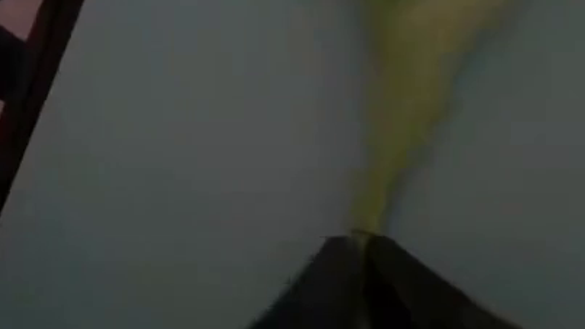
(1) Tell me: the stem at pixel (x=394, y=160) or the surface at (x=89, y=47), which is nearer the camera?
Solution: The stem at pixel (x=394, y=160).
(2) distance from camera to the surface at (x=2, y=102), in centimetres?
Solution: 12.6 cm.
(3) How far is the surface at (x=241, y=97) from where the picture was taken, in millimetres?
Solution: 111 mm.
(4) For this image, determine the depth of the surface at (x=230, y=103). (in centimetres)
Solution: 11.1 cm.
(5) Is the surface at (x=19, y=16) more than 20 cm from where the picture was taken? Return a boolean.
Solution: False
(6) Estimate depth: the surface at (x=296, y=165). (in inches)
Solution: 4.1 in.
